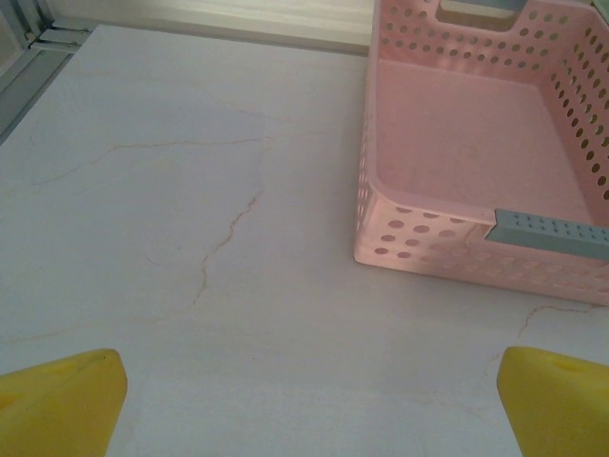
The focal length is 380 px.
### Tell me which way, left or right, the TCP should go for the pink basket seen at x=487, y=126.
right

### What is the remaining forward travel for the fingers to reach the pink basket? Use cm. Number only.
29.5

